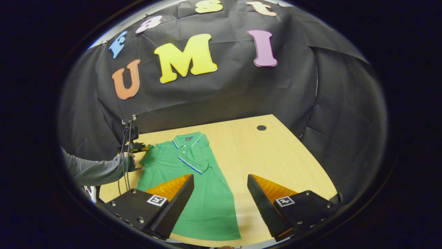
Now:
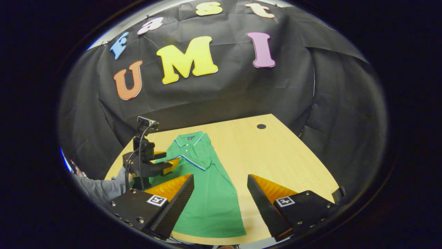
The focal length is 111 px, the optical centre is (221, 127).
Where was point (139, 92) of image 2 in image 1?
[137, 91]
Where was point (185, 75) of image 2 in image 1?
[184, 74]
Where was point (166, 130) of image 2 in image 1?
[164, 130]
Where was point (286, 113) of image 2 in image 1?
[287, 114]
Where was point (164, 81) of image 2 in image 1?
[162, 80]
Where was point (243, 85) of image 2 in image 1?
[244, 84]
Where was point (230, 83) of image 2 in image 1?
[230, 82]
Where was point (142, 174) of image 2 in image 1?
moved
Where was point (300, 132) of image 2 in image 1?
[301, 134]
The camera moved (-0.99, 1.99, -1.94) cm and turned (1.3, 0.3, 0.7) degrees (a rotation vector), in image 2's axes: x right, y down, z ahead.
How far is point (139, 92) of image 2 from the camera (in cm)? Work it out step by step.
Same point in image 1: (137, 91)
Lens distortion: too large to triangulate
Depth by eye: about 58.6 cm
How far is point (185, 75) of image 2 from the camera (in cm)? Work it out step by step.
Same point in image 1: (184, 74)
Lens distortion: too large to triangulate
Depth by eye: about 57.8 cm
